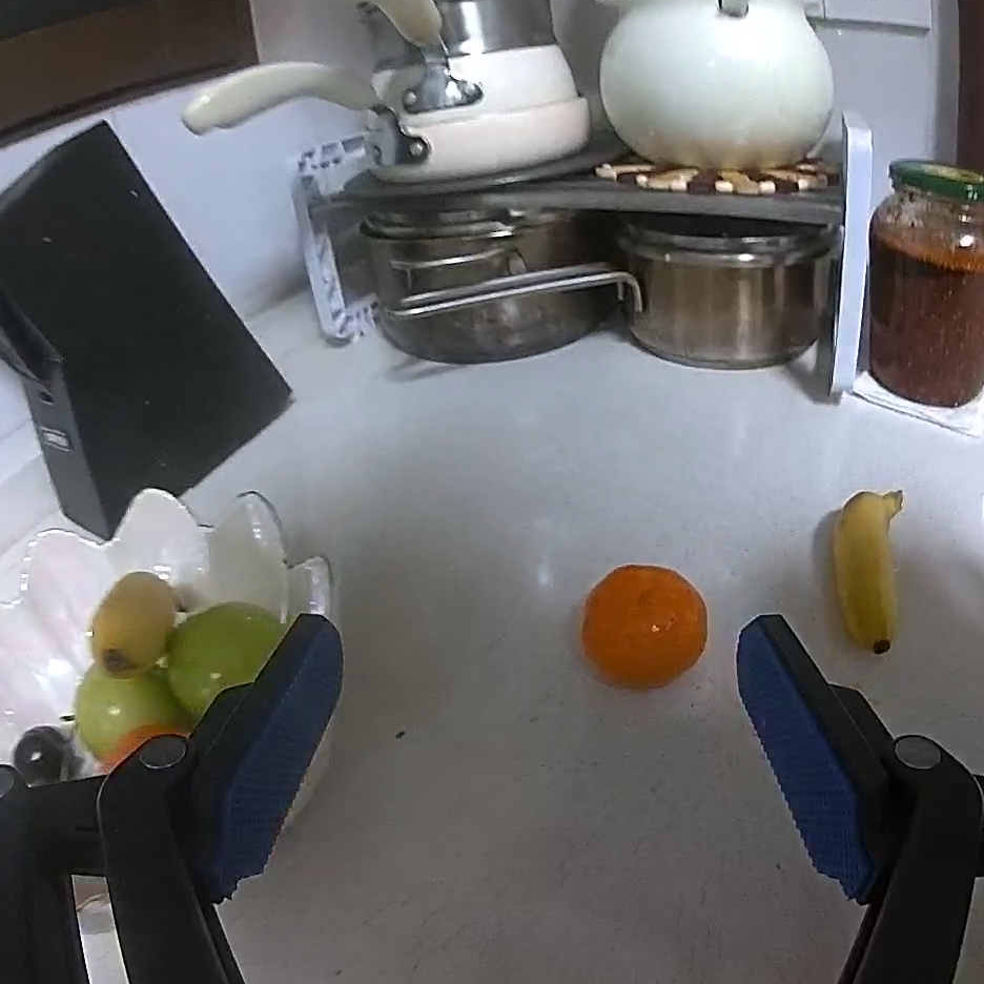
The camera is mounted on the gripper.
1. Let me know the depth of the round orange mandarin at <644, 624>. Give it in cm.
Estimated at 21.4 cm.
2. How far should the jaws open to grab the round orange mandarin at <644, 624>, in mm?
It's about 46 mm across.
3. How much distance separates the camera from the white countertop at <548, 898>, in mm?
Approximately 165 mm.
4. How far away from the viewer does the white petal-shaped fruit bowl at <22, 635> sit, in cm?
21.3 cm or so.
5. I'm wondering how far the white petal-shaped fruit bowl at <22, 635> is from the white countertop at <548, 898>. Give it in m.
Around 0.245 m.
